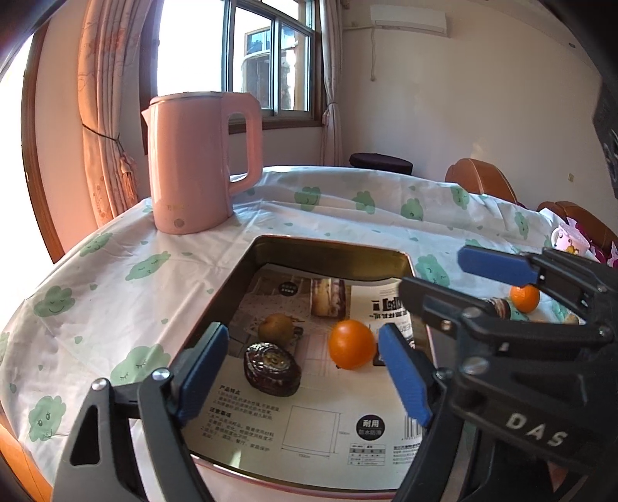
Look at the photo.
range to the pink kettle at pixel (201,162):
296 mm
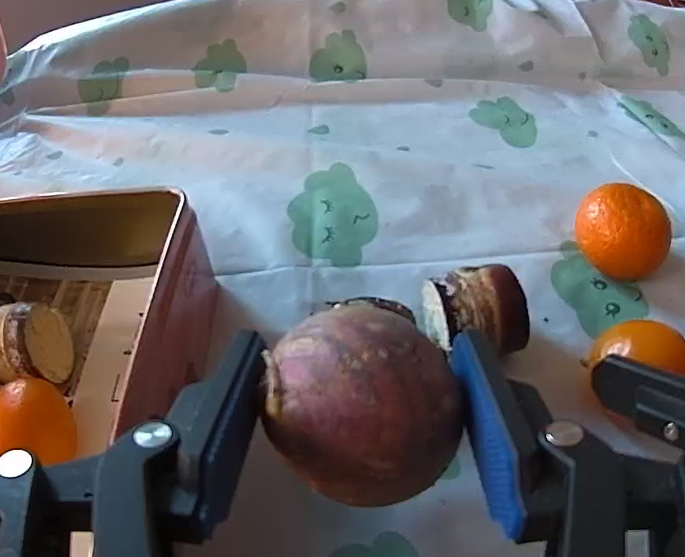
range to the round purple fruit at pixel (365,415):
91 mm
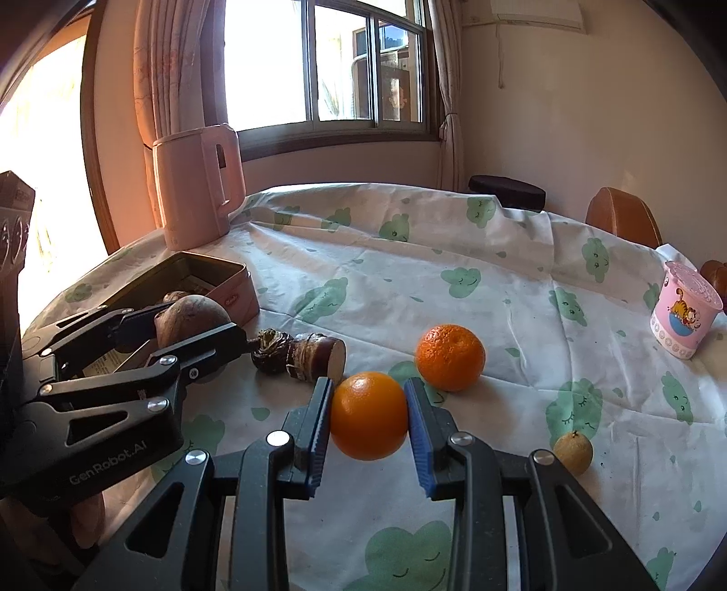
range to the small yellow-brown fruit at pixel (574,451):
109 mm
